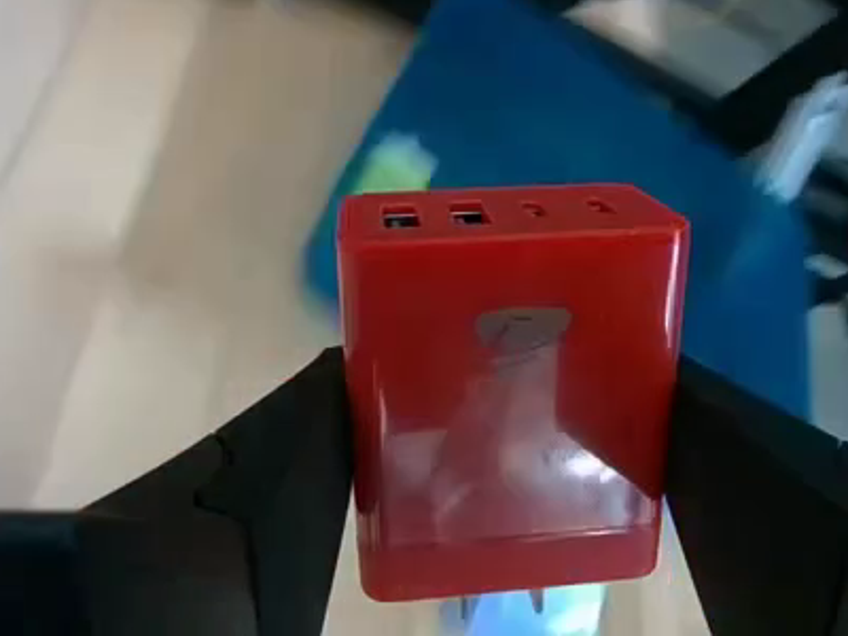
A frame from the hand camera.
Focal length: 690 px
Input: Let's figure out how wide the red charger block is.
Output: about 4.3 centimetres
